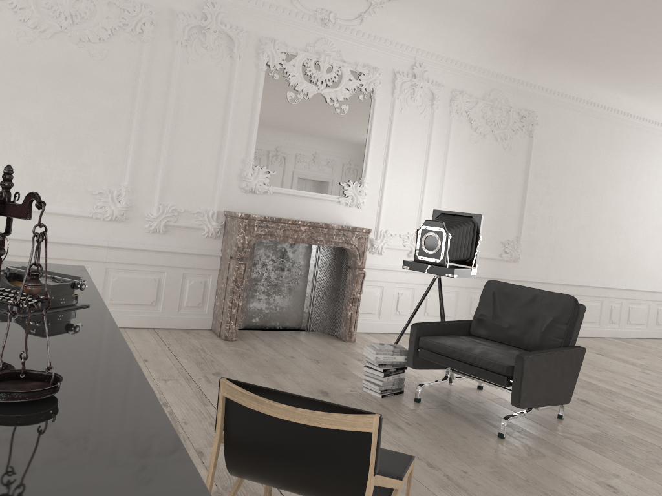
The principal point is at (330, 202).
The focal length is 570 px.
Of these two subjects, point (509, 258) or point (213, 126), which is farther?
point (509, 258)

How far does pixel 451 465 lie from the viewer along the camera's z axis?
3.30m

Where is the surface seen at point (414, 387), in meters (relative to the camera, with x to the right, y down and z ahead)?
(0.70, 1.55, 4.76)

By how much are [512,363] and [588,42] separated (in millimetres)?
4716

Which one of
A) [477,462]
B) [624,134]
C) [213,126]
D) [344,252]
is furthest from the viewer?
[624,134]

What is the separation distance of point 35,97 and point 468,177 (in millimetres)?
5013

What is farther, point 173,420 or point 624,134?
point 624,134

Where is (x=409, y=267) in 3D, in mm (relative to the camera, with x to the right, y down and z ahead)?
(712, 594, 5184)

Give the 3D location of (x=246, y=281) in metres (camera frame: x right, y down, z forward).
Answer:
(-0.90, 0.85, 6.13)

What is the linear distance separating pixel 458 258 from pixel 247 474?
3.55 metres

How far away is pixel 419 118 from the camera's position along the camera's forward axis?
6995 millimetres

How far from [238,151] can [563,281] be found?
5182 millimetres

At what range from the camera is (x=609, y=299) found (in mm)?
8771

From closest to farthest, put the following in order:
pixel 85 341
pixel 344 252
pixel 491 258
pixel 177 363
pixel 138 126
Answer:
pixel 85 341 < pixel 177 363 < pixel 138 126 < pixel 344 252 < pixel 491 258

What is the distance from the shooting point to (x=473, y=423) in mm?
4069

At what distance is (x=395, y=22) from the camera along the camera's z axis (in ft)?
21.8

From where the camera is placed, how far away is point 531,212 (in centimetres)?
794

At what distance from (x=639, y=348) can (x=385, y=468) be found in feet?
24.3

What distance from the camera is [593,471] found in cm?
348

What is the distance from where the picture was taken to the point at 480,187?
7489 millimetres

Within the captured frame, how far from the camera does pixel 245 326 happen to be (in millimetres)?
6195

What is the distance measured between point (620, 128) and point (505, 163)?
2.39 meters
